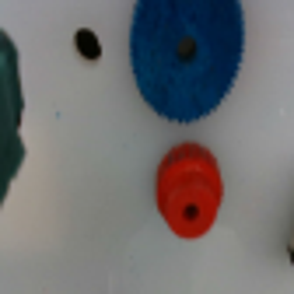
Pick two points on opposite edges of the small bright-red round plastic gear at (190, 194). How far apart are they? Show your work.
Real size: about 10.8 cm
Edge pixels: (190, 145), (190, 236)
Size in the image = 236 - 145 = 91 px
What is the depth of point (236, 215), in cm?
36.2
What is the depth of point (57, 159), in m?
0.354
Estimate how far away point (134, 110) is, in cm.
32.5
